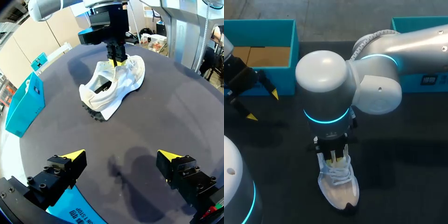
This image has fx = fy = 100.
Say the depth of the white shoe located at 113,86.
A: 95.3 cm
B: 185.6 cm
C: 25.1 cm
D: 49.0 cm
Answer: C
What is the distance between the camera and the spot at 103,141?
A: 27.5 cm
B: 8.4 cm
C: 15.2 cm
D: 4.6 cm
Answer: A
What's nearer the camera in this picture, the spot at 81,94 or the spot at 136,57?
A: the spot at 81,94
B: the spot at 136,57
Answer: A
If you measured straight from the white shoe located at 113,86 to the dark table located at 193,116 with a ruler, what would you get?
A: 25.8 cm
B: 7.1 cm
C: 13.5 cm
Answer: A
